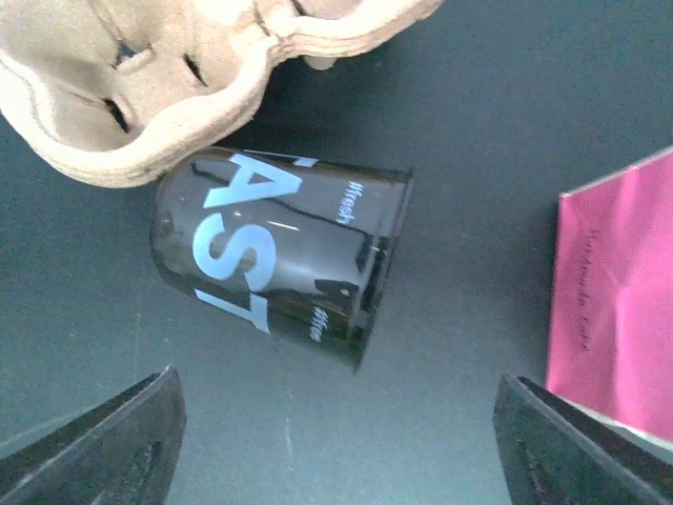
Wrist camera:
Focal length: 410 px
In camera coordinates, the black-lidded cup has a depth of 6 in.
